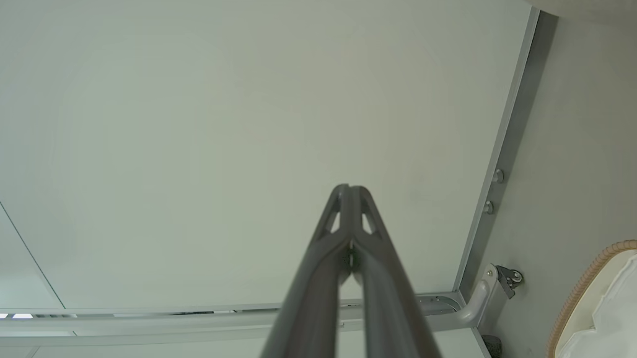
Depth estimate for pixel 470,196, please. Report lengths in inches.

29.2

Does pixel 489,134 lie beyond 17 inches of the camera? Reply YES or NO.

YES

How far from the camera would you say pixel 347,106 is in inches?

24.7

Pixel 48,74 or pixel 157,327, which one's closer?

pixel 48,74

